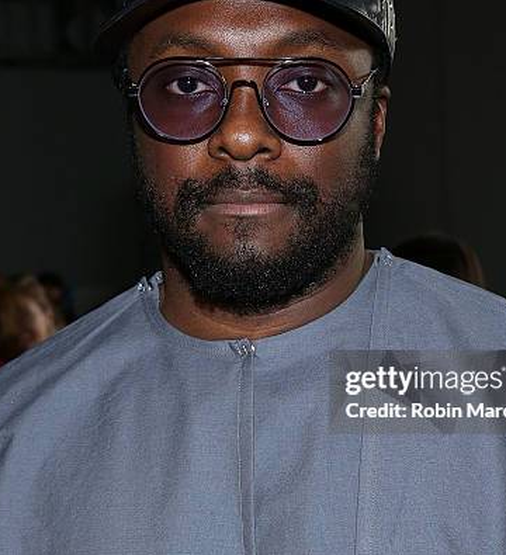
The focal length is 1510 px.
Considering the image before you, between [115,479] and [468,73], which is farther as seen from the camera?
[468,73]

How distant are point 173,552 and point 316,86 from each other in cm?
39

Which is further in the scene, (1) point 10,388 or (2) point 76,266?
(2) point 76,266

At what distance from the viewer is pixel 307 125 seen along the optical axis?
4.04 feet

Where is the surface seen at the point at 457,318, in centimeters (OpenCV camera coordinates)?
(17, 3, 128)

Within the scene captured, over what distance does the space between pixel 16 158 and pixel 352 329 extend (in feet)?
34.7

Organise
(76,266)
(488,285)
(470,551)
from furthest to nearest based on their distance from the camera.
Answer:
(76,266), (488,285), (470,551)

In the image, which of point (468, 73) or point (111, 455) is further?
point (468, 73)

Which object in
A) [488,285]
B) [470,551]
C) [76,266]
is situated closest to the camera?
[470,551]

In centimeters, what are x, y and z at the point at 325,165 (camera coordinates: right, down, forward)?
(6, -9, 125)

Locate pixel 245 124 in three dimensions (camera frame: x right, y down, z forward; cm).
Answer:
(-1, -12, 122)

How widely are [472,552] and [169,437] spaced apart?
10.5 inches

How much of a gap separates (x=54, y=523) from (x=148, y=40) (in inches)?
16.1

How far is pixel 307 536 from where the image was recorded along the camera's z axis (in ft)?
3.88

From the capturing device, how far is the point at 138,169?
4.27 feet

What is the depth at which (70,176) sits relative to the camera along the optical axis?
1182 centimetres

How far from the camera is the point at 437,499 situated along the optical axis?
3.84 ft

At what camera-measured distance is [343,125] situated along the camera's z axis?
4.10ft

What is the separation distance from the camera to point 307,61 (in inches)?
48.4

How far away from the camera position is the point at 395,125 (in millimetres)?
9395

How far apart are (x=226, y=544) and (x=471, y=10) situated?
7742 mm

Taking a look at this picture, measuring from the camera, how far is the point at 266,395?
4.10 ft

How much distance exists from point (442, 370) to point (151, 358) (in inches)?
9.9
